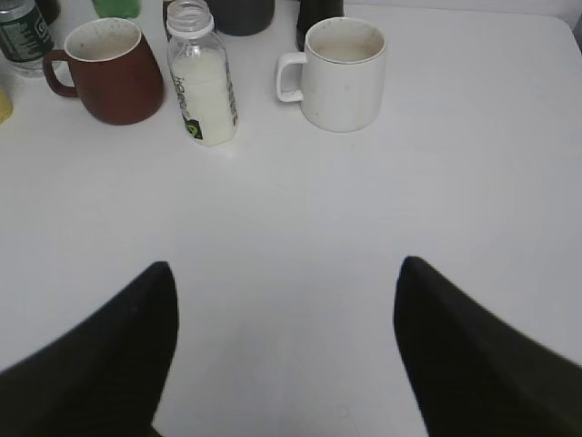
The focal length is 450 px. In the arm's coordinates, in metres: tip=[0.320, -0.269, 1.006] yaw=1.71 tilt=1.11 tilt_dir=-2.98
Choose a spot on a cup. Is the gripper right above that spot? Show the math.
Cup: at (340, 95)
Going straight down, the gripper lands: below the picture
Error right in the picture ≈ 0.048 m
Error up in the picture ≈ 0.302 m
Picture right, in the arm's axes = (cos(yaw), sin(yaw)) = (cos(1.71), sin(1.71)) = (-0.139, 0.990)
Picture up, in the arm's axes = (-sin(yaw), cos(yaw)) = (-0.990, -0.139)
Move = error right · picture right + error up · picture up = 0.048 · (-0.139, 0.990) + 0.302 · (-0.990, -0.139) = (-0.306, 0.006) m
Goal = tip + move = (0.320, -0.269) + (-0.306, 0.006) = (0.014, -0.263) m
Length of the move = √((-0.306)² + 0.006²) = 0.306 m
Lined up (within 0.02 m)? 0.306 ≥ 0.02, so no
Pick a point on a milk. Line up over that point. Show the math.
Milk: at (203, 84)
Going straight down, the gripper lands: below the picture
Error right in the picture ≈ -0.079 m
Error up in the picture ≈ 0.282 m
Picture right, in the arm's axes = (cos(yaw), sin(yaw)) = (cos(1.71), sin(1.71)) = (-0.139, 0.990)
Picture up, in the arm's axes = (-sin(yaw), cos(yaw)) = (-0.990, -0.139)
Move = error right · picture right + error up · picture up = -0.079 · (-0.139, 0.990) + 0.282 · (-0.990, -0.139) = (-0.268, -0.117) m
Goal = tip + move = (0.320, -0.269) + (-0.268, -0.117) = (0.052, -0.386) m
Length of the move = √((-0.268)² + (-0.117)²) = 0.292 m
Lined up before the move (within 0.02 m)? 0.292 ≥ 0.02, so no
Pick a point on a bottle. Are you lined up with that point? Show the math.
Bottle: at (196, 54)
Going straight down, the gripper lands: below the picture
Error right in the picture ≈ -0.080 m
Error up in the picture ≈ 0.288 m
Picture right, in the arm's axes = (cos(yaw), sin(yaw)) = (cos(1.71), sin(1.71)) = (-0.139, 0.990)
Picture up, in the arm's axes = (-sin(yaw), cos(yaw)) = (-0.990, -0.139)
Move = error right · picture right + error up · picture up = -0.080 · (-0.139, 0.990) + 0.288 · (-0.990, -0.139) = (-0.274, -0.119) m
Goal = tip + move = (0.320, -0.269) + (-0.274, -0.119) = (0.046, -0.388) m
Length of the move = √((-0.274)² + (-0.119)²) = 0.299 m
Lined up (within 0.02 m)? 0.299 ≥ 0.02, so no
